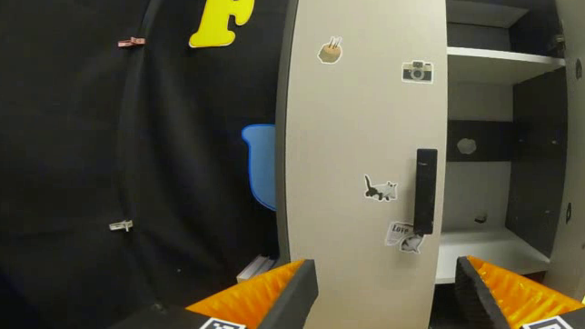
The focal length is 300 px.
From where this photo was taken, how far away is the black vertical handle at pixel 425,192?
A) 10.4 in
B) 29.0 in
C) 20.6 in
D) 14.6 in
D)
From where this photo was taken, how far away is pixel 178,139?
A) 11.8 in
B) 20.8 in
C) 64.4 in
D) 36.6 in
D)
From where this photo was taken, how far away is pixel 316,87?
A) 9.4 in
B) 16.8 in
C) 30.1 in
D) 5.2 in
B)
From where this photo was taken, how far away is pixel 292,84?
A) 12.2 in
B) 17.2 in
B)
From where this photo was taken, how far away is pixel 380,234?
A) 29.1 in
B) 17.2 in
B)
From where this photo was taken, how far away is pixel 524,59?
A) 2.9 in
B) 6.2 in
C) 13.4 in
C)
